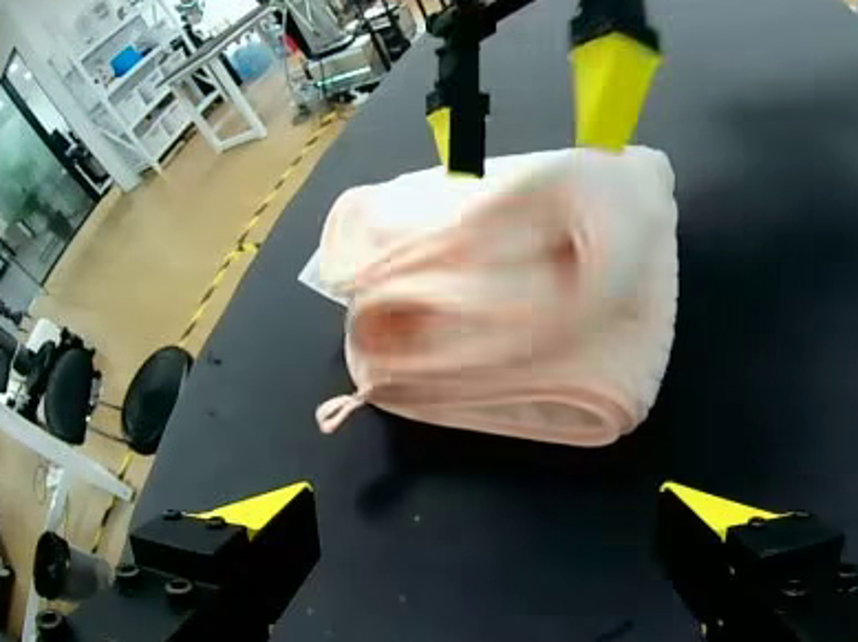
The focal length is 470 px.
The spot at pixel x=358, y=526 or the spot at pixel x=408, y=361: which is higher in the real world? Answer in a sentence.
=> The one that's higher is the spot at pixel x=408, y=361.
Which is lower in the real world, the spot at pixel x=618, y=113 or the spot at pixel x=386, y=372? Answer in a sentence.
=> Of the spot at pixel x=618, y=113 and the spot at pixel x=386, y=372, the spot at pixel x=386, y=372 is lower.
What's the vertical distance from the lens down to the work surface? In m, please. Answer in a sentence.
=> The lens's height over the work surface is 0.23 m.
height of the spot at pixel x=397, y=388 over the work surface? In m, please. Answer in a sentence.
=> The spot at pixel x=397, y=388 is 0.04 m above the work surface.
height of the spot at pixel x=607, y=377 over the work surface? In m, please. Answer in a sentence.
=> The spot at pixel x=607, y=377 is 0.04 m above the work surface.
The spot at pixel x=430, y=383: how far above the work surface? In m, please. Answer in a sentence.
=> The spot at pixel x=430, y=383 is 0.04 m above the work surface.
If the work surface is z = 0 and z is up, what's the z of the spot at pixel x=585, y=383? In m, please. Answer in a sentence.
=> Relative to the work surface, the height of the spot at pixel x=585, y=383 is 0.04 m.
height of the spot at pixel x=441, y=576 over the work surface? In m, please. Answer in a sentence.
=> The spot at pixel x=441, y=576 is 0.00 m above the work surface.
